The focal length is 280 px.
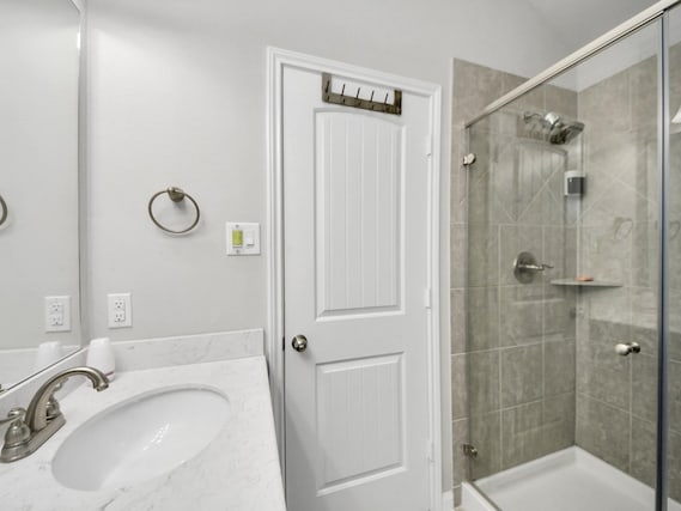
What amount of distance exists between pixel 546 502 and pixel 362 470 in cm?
92

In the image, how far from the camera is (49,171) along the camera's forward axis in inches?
33.4

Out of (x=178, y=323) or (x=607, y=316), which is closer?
(x=178, y=323)

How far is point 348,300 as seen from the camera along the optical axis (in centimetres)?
124

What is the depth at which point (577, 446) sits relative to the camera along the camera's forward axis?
1438 millimetres

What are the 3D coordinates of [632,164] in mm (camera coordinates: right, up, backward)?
(1198, 372, -1126)

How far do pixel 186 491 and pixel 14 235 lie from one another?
0.79 m

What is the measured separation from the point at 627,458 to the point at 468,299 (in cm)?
92

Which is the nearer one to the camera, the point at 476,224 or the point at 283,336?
the point at 283,336

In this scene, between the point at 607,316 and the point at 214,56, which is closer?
the point at 214,56

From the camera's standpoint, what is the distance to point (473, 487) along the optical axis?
4.54 feet

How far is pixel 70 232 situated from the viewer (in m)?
0.92

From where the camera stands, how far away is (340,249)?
4.02 feet

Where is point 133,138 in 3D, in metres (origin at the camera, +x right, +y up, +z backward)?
(-0.73, 0.42, -1.01)

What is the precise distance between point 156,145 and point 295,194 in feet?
1.71

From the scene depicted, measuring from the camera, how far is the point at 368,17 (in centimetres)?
127

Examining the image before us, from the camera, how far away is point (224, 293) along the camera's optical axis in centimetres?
110

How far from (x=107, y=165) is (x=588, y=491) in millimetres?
2502

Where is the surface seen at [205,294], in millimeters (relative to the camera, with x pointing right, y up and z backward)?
(-515, -151, -1081)

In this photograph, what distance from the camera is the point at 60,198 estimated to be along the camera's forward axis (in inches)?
34.9

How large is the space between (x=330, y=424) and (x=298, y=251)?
0.76 meters
